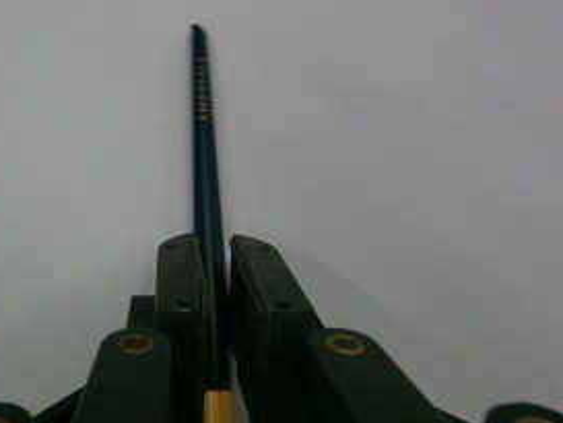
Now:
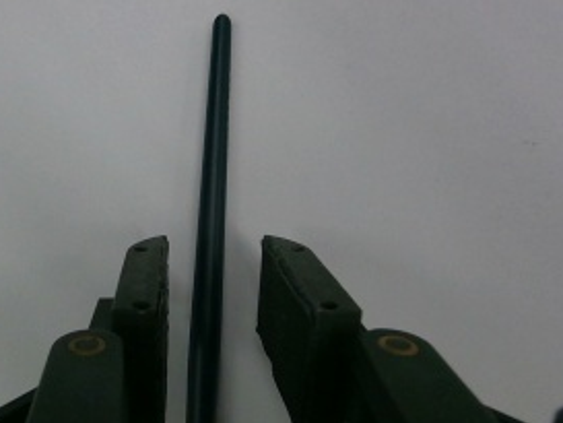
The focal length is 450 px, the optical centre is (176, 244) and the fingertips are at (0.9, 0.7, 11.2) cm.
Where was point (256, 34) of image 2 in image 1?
[230, 43]
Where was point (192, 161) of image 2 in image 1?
[183, 165]
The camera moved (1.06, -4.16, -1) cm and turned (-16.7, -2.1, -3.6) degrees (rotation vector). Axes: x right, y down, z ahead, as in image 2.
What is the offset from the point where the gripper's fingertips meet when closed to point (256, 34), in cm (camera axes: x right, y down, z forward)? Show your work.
Same point in image 1: (230, 43)
Lens distortion: small
Without the rotation = (230, 43) rotated by (16.7, 2.1, 3.6) degrees = (280, -140)
Shift in y = -140 - 34 = -174 px
Pixels from centre = -140 - 244 = -384 px
Depth = (focal length * move down - pixels from centre * move ahead) / shift = (450 * (-4.16) - (-384) * (-1)) / (-174) = (-1872 - 384) / (-174) = -2256 / (-174) = 13.0 cm
Right of the camera = (x - centre x) * depth / focal length = (256 - 176) * 13.0 / 450 = 2.3 cm
Down from the camera = (y - centre y) * depth / focal length = (34 - 244) * 13.0 / 450 = -6.1 cm
Offset = (right, down, depth) - fingertips = (2.3, -6.1, 13.0) - (0.9, 0.7, 11.2) = (1.4, -6.8, 1.8) cm
Between the fingers? no
